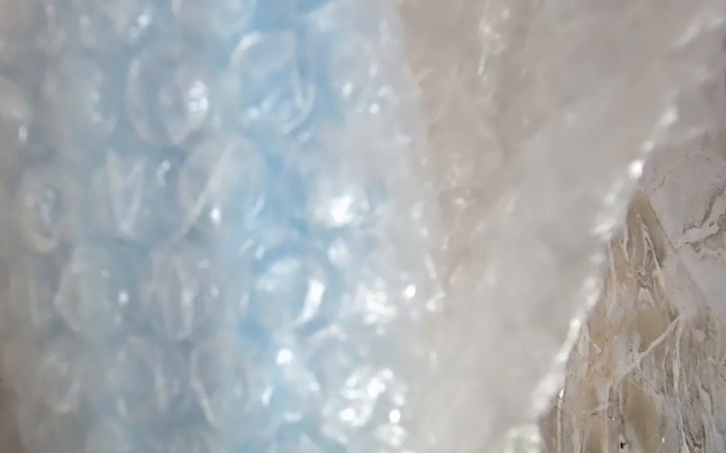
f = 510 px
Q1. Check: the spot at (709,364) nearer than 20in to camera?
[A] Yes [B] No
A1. [A] Yes

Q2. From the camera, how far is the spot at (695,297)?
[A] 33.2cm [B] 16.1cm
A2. [A] 33.2cm

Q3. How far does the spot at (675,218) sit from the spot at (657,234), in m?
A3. 0.026m.

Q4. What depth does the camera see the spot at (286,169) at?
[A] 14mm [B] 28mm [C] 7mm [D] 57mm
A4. [D] 57mm

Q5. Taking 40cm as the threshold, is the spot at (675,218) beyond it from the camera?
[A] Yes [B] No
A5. [B] No

